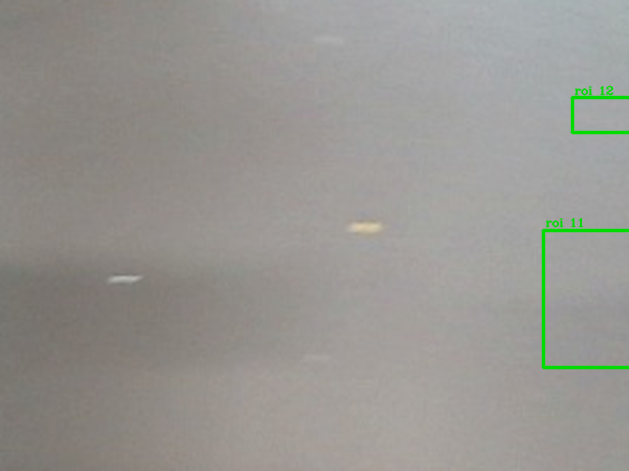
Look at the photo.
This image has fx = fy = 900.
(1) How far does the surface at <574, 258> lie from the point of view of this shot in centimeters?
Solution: 30.9
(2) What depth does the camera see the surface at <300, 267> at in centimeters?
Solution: 30.4
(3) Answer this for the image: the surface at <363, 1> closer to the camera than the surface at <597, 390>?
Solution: Yep.
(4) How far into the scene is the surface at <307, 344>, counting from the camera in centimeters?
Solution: 31.3
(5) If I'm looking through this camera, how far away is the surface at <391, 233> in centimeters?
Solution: 30.3
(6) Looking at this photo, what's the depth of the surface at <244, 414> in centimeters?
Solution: 31.9
